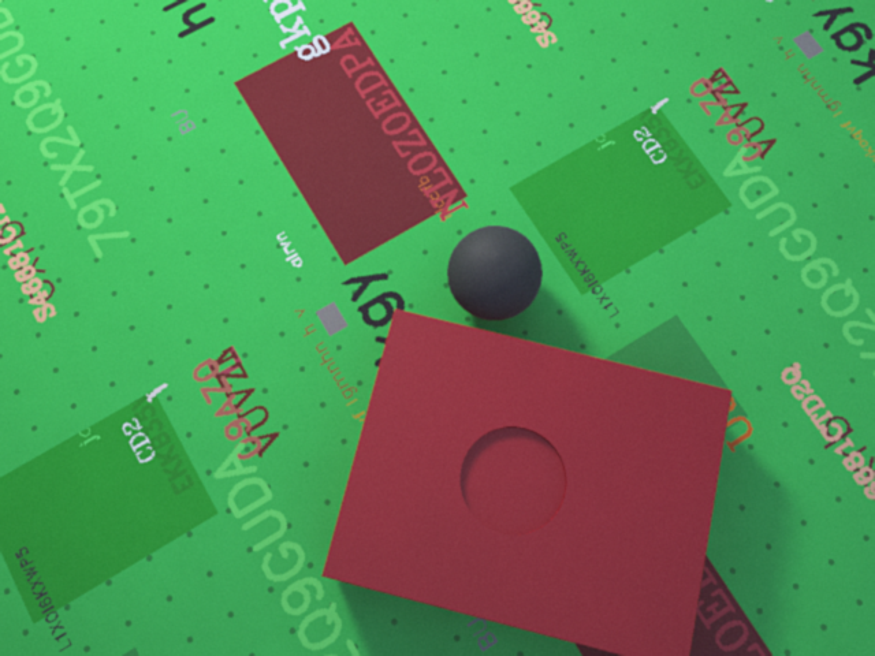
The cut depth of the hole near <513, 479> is 0.4 cm.
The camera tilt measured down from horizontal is 76°.
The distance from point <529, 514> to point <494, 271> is 12.5 cm.
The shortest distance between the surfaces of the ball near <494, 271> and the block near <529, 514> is 1.1 cm.
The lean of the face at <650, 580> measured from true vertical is 90°.
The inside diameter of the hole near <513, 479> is 5.4 cm.
